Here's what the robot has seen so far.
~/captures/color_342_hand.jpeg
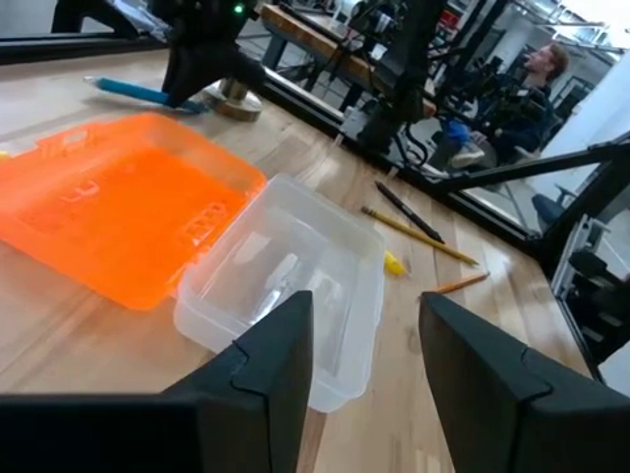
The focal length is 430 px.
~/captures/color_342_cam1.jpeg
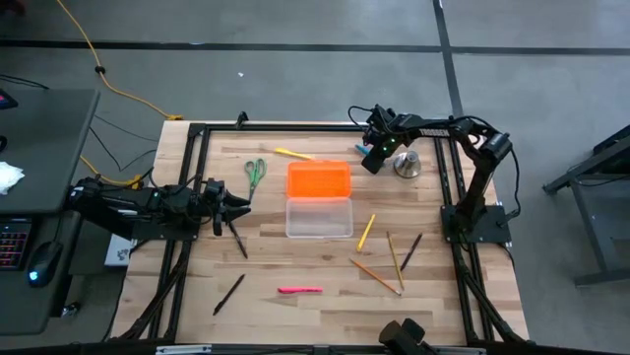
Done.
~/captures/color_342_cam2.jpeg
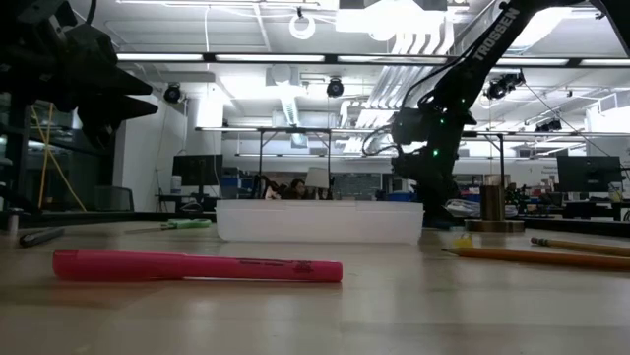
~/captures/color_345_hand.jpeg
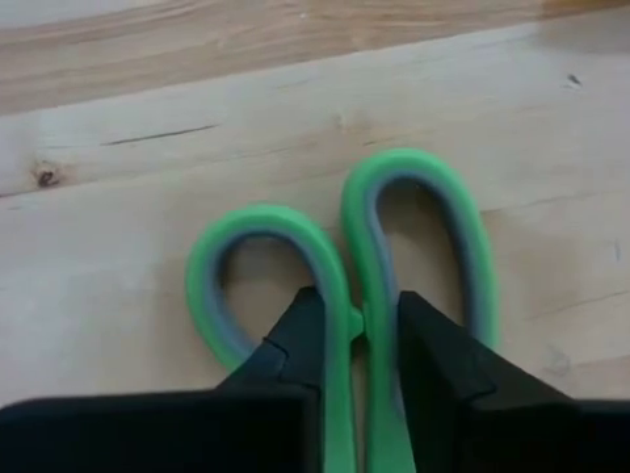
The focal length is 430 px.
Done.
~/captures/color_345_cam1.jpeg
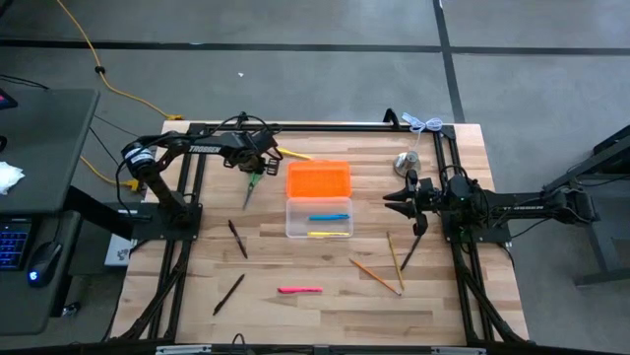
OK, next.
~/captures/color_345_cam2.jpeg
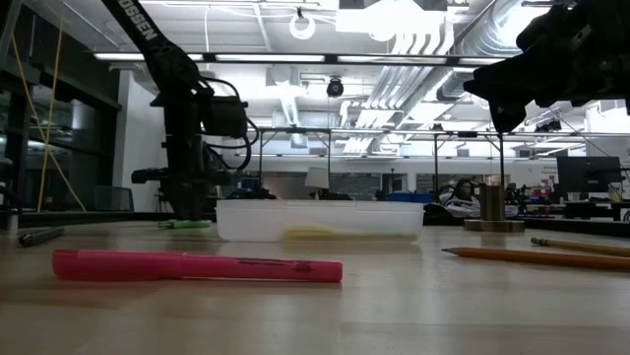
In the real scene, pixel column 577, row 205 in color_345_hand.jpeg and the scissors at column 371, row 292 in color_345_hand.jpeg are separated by 5.6 cm, point to point.
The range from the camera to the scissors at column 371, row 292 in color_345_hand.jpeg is 10.0 cm.
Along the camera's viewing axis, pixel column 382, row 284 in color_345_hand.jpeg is 10.0 cm out.
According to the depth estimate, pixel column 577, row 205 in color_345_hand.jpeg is 10.2 cm from the camera.
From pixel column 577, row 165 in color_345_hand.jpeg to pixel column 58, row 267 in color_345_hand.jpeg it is 13.4 cm.
